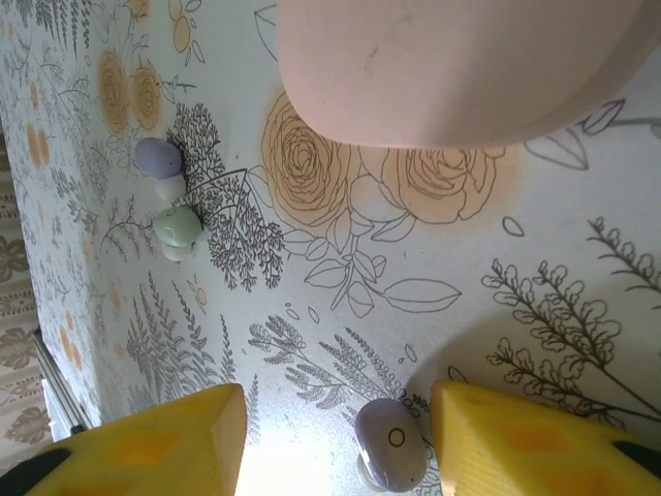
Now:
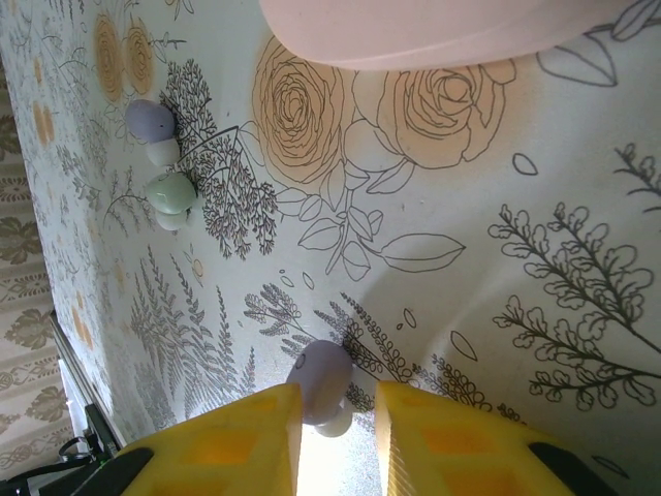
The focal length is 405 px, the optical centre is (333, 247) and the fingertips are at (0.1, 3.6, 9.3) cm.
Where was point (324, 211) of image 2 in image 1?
[330, 252]
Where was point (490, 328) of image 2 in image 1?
[483, 365]
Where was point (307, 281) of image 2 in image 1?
[312, 315]
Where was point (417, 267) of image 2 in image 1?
[418, 308]
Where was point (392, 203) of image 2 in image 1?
[395, 250]
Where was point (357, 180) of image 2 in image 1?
[362, 227]
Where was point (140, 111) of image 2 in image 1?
[150, 149]
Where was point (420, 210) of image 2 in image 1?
[421, 258]
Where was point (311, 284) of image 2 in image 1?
[316, 318]
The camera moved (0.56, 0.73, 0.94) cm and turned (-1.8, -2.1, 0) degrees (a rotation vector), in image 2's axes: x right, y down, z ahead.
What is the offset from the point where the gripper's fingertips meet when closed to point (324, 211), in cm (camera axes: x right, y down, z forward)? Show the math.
Same point in image 1: (330, 252)
Lens distortion: small
Without the rotation = (330, 252) rotated by (1.8, 2.1, 0) degrees = (345, 239)
Shift in y = 239 - 211 = 28 px
Pixels from centre = 239 - 247 = -8 px
Depth = (focal length × move down - pixels from centre × move ahead) / shift = (405 × 0.73 - (-8) × 0.94) / 28 = (295.65 - (-7.52)) / 28 = 303.17 / 28 = 10.8 cm
Right of the camera = (x - centre x) × depth / focal length = (324 - 333) × 10.8 / 405 = -0.2 cm
Down from the camera = (y - centre y) × depth / focal length = (211 - 247) × 10.8 / 405 = -1.0 cm
Offset = (right, down, depth) - fingertips = (-0.2, -1.0, 10.8) - (0.1, 3.6, 9.3) = (-0.3, -4.6, 1.5) cm
Would closing now pinch that exact spot? no
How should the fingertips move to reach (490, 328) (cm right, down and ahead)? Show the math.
Same point in image 1: (483, 365)
Lens distortion: small, but the shift is too small to rely on once the turn is undone
Estimated depth ≈ 7.6 cm
Right of the camera = (x - centre x) × depth / focal length = (490 - 333) × 7.6 / 405 = 2.9 cm
Down from the camera = (y - centre y) × depth / focal length = (328 - 247) × 7.6 / 405 = 1.5 cm
Offset = (right, down, depth) - fingertips = (2.9, 1.5, 7.6) - (0.1, 3.6, 9.3) = (2.8, -2.1, -1.7) cm
Would closing now pinch that exact spot? no
